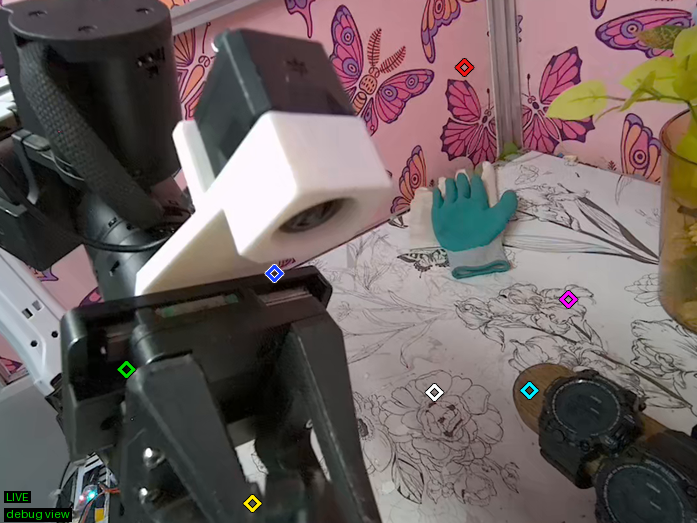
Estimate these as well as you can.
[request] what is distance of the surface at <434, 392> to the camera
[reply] Approx. 47.4 centimetres.
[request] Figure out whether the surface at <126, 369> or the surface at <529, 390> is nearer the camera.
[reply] The surface at <126, 369>.
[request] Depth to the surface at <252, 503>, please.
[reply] Approx. 8.3 centimetres.
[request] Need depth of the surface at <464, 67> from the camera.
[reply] Approx. 82.5 centimetres.
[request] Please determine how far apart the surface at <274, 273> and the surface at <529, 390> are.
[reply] Approx. 25.8 centimetres.
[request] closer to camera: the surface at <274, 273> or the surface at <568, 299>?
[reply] The surface at <274, 273>.
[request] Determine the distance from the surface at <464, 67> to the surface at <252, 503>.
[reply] Approx. 85.7 centimetres.
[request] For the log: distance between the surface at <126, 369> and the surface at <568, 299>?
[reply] Approx. 51.0 centimetres.
